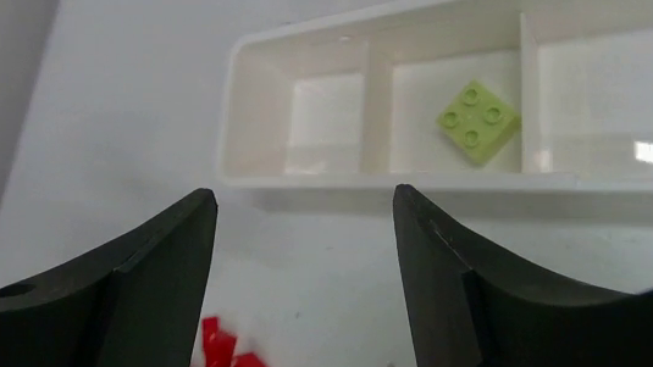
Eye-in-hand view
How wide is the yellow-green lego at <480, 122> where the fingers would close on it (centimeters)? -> About 3.6 cm
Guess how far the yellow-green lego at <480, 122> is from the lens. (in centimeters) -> About 24.9 cm
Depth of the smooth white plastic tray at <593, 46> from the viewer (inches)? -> About 9.7 in
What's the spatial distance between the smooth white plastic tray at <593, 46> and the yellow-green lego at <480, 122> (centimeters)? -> About 7.1 cm
